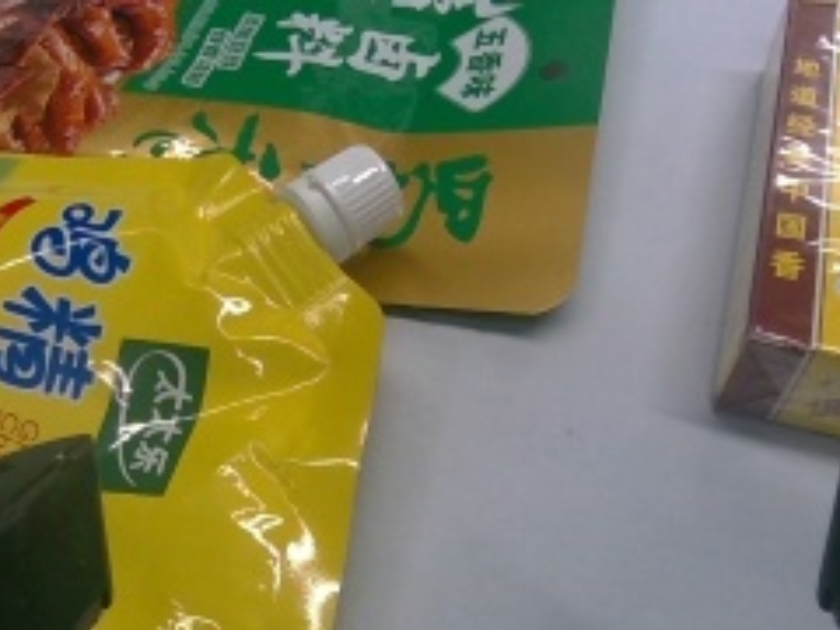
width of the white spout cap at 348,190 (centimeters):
2.2
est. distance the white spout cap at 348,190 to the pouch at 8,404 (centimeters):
8.3
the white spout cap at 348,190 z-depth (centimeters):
16.6
